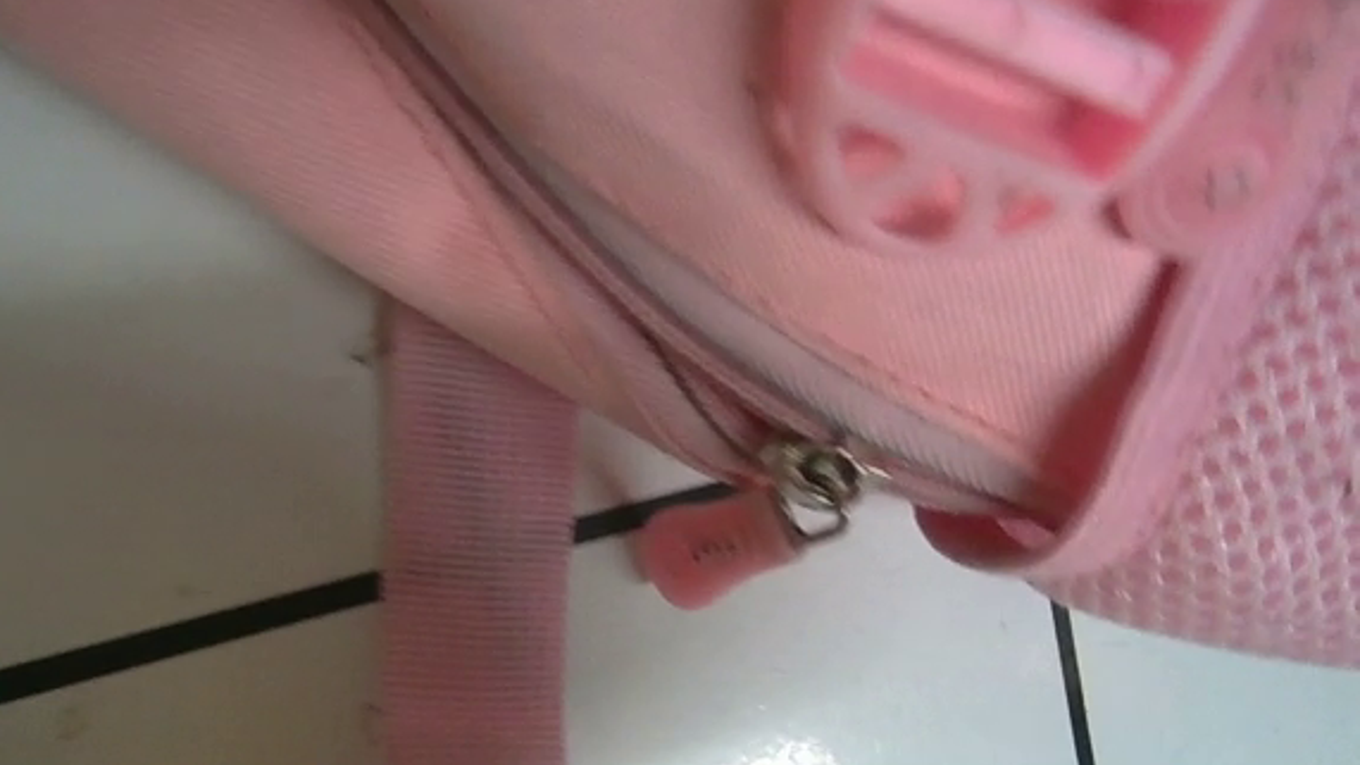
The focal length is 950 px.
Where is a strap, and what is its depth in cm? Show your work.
Position in the image: (479, 439)
Opposite edges: (386, 678), (559, 686)
Apparent size = sqrt((559 - 386)^2 + (686 - 678)^2) = 173 px
Actual size: about 2.4 cm
Distance from the camera = focal length * actual size / apparent size = 950 * 2.4 / 173 = 13.2 cm
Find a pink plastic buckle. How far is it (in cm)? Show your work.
Position in the image: (992, 60)
Opposite edges: (777, 78), (1220, 78)
Apparent size = 1220 - 777 = 443 px
Actual size: about 2.9 cm
Distance from the camera = focal length * actual size / apparent size = 950 * 2.9 / 443 = 6.2 cm
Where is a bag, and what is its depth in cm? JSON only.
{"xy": [949, 208], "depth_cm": 6.8}
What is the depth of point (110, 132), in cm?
10.9
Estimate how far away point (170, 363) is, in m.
0.112
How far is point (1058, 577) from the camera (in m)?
0.087
